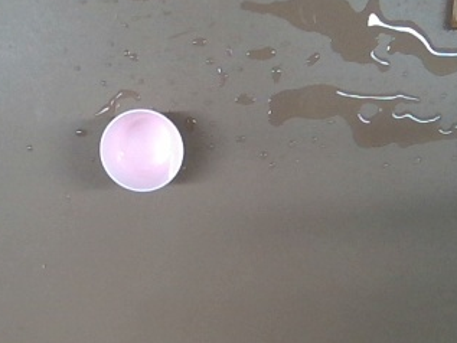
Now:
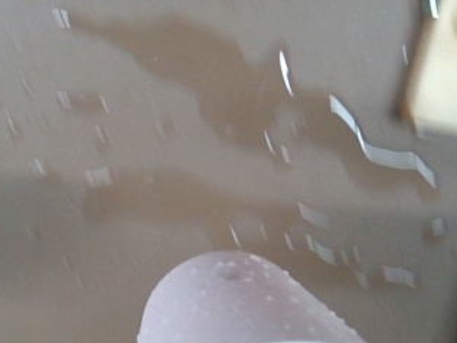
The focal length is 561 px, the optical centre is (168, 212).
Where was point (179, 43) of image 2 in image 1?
[314, 8]
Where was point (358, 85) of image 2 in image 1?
[422, 12]
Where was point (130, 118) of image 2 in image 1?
[290, 58]
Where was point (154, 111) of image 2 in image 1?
[304, 51]
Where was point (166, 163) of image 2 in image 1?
[315, 81]
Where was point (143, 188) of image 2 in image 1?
[303, 98]
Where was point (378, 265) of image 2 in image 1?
[453, 122]
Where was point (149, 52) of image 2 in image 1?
[297, 16]
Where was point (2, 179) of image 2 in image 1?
[218, 109]
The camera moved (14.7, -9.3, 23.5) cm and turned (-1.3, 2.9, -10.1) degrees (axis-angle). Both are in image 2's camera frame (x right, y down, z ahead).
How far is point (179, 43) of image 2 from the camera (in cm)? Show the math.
Same point in image 1: (314, 8)
Lens distortion: small
Corrected for the turn = (314, 8) rotated by (1.3, -2.9, 10.1) degrees = (319, 23)
Disparity in x = 319 − 179 = 140 px
Pixels from centre = 319 − 168 = 151 px
Depth = (focal length × move right − pixels from centre × move ahead) / disparity = (561 × 14.7 − 151 × 23.5) / 140 = (8246.7 − 3548.5) / 140 = 4698.2 / 140 = 33.6 cm
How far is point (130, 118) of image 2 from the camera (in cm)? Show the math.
Same point in image 1: (290, 58)
Lens distortion: small
Corrected for the turn = (290, 58) rotated by (1.3, -2.9, 10.1) degrees = (287, 67)
Disparity in x = 287 − 130 = 157 px
Pixels from centre = 287 − 168 = 119 px
Depth = (focal length × move right − pixels from centre × move ahead) / disparity = (561 × 14.7 − 119 × 23.5) / 157 = (8246.7 − 2796.5) / 157 = 5450.2 / 157 = 34.7 cm
